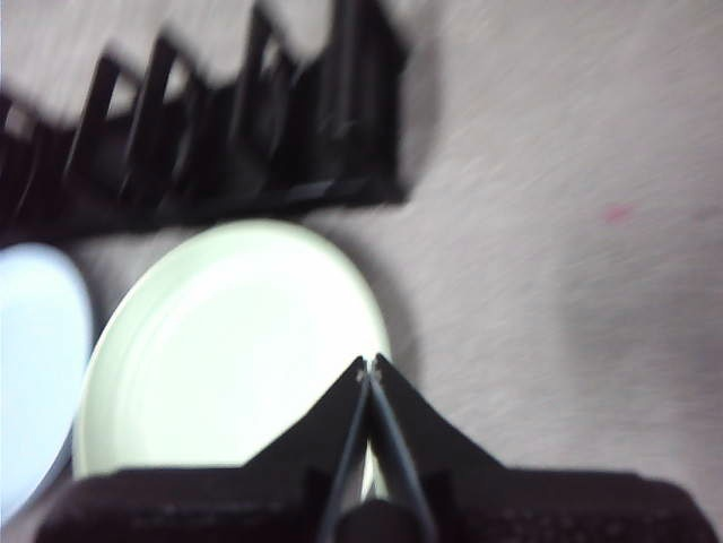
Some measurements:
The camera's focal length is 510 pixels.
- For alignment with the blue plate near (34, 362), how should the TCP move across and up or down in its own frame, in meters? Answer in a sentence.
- To center the blue plate near (34, 362) on the tool axis, the gripper moves 0.247 m to the left and 0.127 m down.
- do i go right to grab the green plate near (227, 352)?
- No
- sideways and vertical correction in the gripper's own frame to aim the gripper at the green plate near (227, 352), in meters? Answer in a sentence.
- Aligning the claw with the green plate near (227, 352) in the tool frame takes 0.088 m to the left and 0.088 m down.
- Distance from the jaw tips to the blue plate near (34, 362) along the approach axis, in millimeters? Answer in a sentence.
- The approach-axis offset between the TCP and the blue plate near (34, 362) is 212 mm.
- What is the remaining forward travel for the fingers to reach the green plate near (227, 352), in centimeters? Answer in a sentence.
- Along the gripper's pointing direction, the green plate near (227, 352) lies ahead of the fingertips by 15.9 cm.
